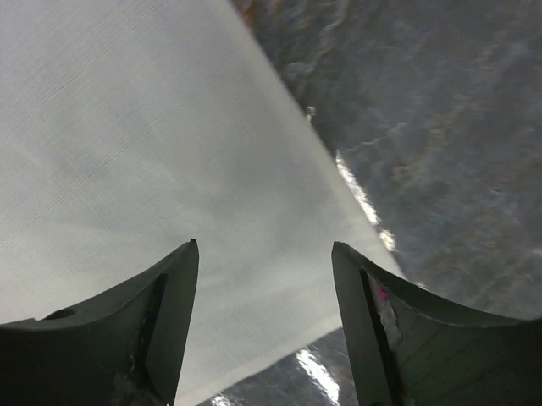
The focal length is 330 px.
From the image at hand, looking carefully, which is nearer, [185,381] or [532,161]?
[532,161]

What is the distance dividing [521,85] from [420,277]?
0.349 feet

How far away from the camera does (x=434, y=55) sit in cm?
14.8

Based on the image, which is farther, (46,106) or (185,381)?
(185,381)

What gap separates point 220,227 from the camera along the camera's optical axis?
0.17 metres

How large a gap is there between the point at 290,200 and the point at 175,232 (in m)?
0.06

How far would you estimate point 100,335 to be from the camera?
0.207ft

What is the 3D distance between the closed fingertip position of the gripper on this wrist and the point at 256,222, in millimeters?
28

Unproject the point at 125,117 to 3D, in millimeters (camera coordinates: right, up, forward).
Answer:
(-69, 42, 158)

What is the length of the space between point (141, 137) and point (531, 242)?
0.21 meters

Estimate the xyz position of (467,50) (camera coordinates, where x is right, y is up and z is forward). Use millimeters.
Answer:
(89, 69, 147)

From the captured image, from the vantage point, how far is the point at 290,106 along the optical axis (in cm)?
15.5

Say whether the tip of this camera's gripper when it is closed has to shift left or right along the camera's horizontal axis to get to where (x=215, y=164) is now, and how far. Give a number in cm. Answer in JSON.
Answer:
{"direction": "left", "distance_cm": 2.5}

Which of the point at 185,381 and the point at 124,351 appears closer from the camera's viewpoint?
the point at 124,351

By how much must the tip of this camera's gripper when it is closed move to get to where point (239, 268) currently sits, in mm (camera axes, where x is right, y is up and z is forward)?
(-15, -15, 34)

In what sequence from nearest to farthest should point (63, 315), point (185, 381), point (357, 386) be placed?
1. point (63, 315)
2. point (357, 386)
3. point (185, 381)

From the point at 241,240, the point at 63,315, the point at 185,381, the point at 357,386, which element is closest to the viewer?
the point at 63,315

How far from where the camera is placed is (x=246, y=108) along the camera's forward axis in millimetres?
156

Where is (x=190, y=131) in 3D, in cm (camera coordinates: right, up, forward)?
(-3.8, 3.5, 16.0)

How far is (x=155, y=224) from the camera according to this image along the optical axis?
6.90 inches

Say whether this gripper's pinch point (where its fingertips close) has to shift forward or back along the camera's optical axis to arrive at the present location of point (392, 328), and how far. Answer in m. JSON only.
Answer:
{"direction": "back", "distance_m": 0.070}

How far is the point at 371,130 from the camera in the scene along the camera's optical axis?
0.521ft

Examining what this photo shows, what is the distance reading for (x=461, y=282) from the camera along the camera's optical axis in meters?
0.18

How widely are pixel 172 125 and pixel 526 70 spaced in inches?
6.52

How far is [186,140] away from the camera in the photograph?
161mm

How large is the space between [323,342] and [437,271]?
7.8 cm

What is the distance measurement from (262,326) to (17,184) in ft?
0.50
